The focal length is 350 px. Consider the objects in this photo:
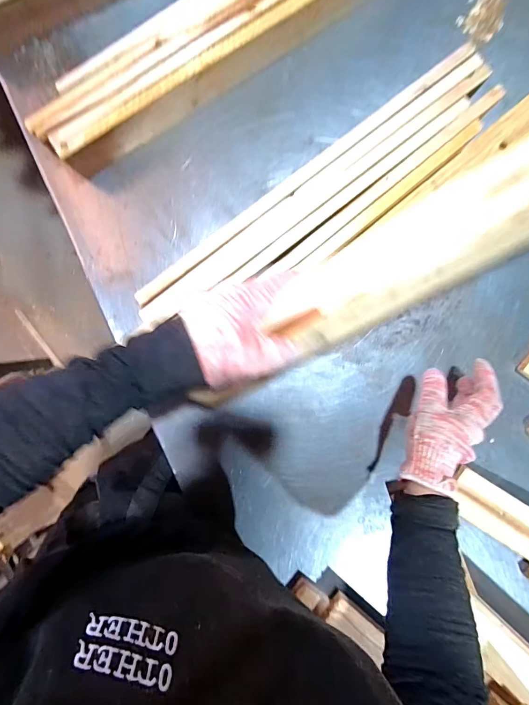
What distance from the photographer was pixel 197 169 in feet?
1.542

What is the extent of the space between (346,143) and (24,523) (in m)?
0.893

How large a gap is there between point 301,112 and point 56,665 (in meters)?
0.568

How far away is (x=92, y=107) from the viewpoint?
1.356 feet

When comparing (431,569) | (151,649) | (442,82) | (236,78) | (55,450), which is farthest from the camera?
(236,78)

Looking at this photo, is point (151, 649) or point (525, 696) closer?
point (151, 649)

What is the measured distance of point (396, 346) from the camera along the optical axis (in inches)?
18.99

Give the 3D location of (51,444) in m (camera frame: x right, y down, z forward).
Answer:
(-0.151, 0.066, 0.250)

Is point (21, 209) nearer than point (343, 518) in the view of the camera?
No

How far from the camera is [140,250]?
0.478 meters

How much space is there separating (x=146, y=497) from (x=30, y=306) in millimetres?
1058

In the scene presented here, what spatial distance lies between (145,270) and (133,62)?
0.235 m

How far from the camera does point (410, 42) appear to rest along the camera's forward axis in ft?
1.500

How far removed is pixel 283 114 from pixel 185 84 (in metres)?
0.129

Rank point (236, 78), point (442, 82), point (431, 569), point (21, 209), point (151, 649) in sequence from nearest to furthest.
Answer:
point (151, 649) → point (431, 569) → point (442, 82) → point (236, 78) → point (21, 209)

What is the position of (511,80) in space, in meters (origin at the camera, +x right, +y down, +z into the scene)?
(0.321, -0.354, 0.460)

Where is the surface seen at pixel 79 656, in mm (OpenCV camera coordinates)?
(-75, 124, 143)

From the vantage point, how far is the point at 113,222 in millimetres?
473

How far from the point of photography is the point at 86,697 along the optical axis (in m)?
0.132

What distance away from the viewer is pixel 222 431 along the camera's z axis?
1.619 ft

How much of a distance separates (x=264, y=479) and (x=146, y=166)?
0.454 m

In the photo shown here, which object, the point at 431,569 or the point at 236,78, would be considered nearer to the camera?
the point at 431,569

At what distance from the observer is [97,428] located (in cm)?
26.4
